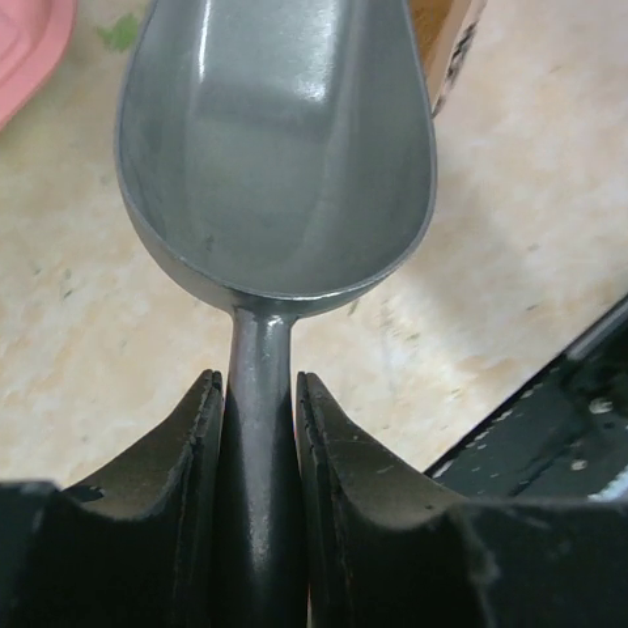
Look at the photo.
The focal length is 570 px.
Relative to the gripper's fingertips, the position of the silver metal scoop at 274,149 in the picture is higher.
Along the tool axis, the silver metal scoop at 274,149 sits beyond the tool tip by 2.5 in.
